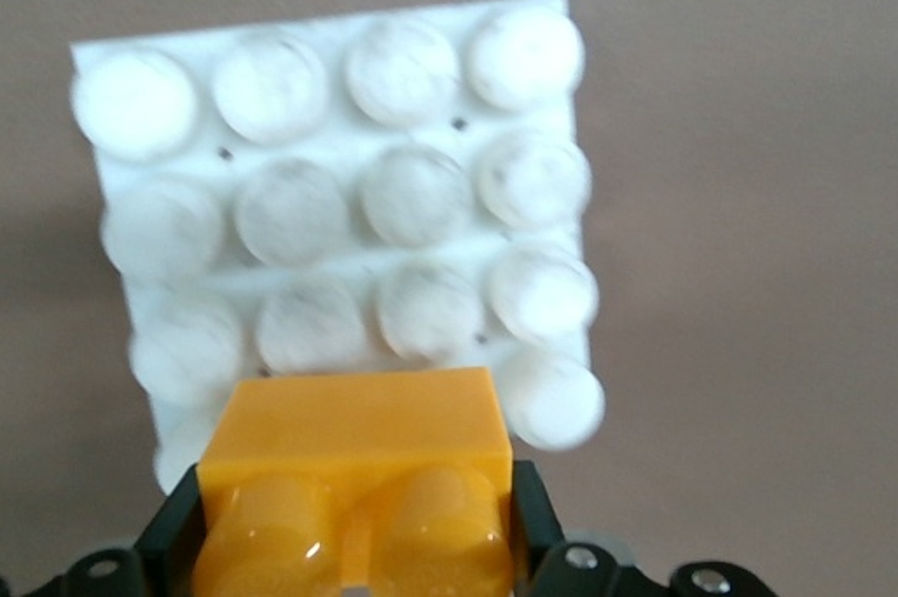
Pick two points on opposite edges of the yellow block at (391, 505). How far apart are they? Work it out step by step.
Actual span ≈ 6.1 cm
Opposite edges: (206, 514), (508, 500)
Span in pixels = √((508 - 206)² + (514 - 500)²) = 302 px
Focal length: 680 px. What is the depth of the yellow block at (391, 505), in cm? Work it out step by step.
Depth = focal length · actual span / span in pixels = 680 · 6.1 / 302 = 13.7 cm
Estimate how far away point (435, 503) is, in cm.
12.6
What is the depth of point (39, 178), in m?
0.176
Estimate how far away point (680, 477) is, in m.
0.224
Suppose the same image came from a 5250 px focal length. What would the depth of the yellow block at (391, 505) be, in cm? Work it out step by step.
Depth = focal length · actual span / span in pixels = 5250 · 6.1 / 302 = 106.0 cm
